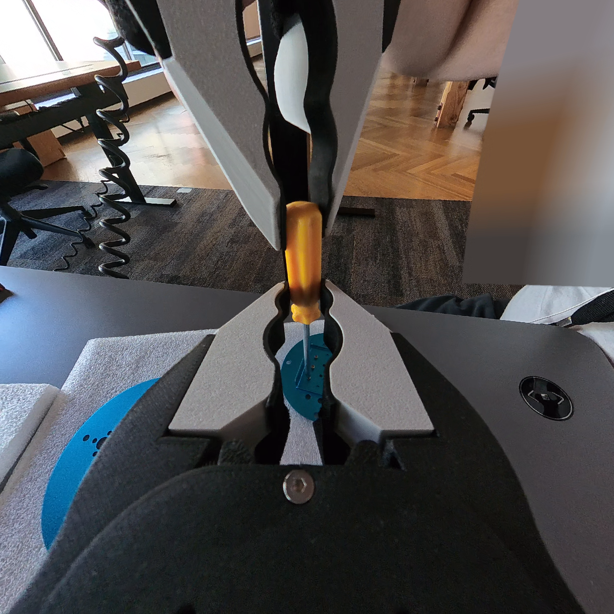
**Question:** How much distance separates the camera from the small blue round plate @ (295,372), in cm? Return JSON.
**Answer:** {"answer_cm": 21.7}

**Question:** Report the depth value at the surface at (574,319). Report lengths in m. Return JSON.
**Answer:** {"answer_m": 0.242}

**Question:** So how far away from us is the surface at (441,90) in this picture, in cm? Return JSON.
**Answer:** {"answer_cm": 402.9}

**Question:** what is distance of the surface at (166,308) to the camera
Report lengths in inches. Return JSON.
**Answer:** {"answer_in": 11.0}

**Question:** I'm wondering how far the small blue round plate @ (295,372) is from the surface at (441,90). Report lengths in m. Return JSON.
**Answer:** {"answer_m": 5.556}

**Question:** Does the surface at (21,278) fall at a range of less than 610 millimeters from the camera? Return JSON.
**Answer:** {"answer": true}

